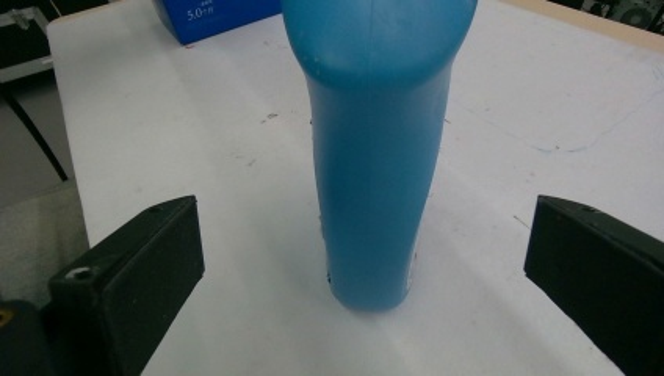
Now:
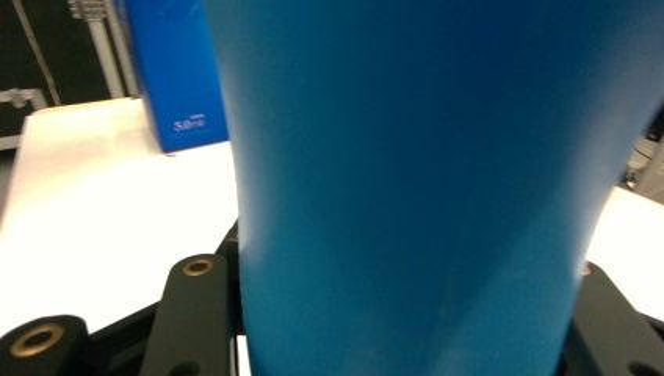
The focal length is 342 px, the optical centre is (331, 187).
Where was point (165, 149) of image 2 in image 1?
[182, 41]
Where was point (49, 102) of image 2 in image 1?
[48, 18]
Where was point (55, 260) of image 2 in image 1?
[117, 144]
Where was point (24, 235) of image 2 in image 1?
[85, 128]
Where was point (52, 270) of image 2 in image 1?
[117, 151]
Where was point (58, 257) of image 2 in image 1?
[118, 142]
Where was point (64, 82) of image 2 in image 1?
out of view
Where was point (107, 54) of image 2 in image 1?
out of view
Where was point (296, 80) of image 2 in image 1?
out of view
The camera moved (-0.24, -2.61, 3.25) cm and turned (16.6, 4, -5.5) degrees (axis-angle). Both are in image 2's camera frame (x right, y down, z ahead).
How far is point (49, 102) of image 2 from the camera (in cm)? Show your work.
Same point in image 1: (48, 18)
Lens distortion: small
With the camera's turn undone = (48, 18) rotated by (-16.6, -4, 5.5) degrees = (51, 97)
Disparity in y = 97 - 102 = -5 px, too small to triangulate
Depth: about 148.0 cm
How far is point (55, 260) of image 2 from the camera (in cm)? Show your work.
Same point in image 1: (117, 144)
Lens distortion: small
With the camera's turn undone = (117, 144) rotated by (-16.6, -4, 5.5) degrees = (83, 221)
Disparity in y = 221 - 260 = -39 px
Pixels from centre = 221 - 187 = 34 px
Depth = (focal length * move down - pixels from centre * move ahead) / disparity = (342 * (-2.61) - 34 * 3.25) / (-39) = (-892.62 - 110.5) / (-39) = -1003.12 / (-39) = 25.7 cm
